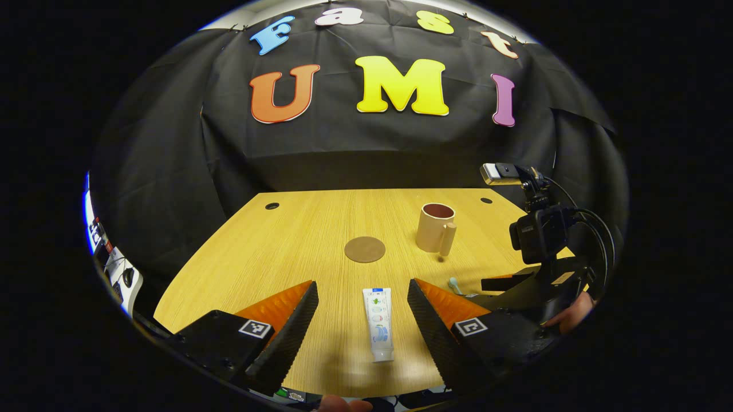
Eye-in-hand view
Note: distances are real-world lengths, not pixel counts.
Going straight from point (467,276) to point (361,318) covers 0.22m.
The distance from the camera to point (215,198) comes out to 0.62m.
The camera is separated from point (506,203) by 0.57m.
Judging by eye, point (361,318) is 0.24m from the camera.
The camera depth at point (267,219) is 0.50m.
Measured from the camera, point (232,171) is 0.62m away.
